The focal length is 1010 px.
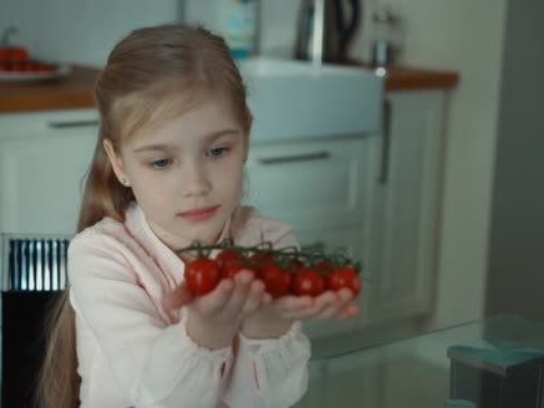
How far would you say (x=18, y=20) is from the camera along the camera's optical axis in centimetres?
278

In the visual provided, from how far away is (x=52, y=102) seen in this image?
7.40 feet

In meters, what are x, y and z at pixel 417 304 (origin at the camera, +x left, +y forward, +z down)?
(-0.45, 3.10, 0.31)

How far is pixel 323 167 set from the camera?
2.77 m

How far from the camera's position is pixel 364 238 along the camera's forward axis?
9.60 feet

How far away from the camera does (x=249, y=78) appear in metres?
2.54

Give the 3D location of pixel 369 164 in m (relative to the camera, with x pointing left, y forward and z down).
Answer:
(-0.28, 2.88, -0.11)

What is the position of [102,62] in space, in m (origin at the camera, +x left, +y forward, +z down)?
(0.51, 3.00, -0.42)

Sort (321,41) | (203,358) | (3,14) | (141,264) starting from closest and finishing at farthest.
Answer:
(203,358)
(141,264)
(3,14)
(321,41)

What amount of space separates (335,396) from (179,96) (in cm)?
43

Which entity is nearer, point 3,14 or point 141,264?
point 141,264

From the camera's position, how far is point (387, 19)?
313cm

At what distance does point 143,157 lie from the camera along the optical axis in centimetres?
106

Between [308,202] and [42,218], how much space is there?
78cm

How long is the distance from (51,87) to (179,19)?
827 millimetres

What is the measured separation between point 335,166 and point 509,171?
20.3 inches

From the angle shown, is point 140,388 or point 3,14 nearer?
point 140,388

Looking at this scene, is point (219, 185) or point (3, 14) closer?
point (219, 185)

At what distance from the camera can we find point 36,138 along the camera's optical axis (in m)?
2.28

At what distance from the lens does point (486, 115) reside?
286 centimetres

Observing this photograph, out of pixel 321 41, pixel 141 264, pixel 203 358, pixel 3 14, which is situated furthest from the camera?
pixel 321 41

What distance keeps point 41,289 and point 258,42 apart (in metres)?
2.26

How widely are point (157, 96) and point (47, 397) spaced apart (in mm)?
371
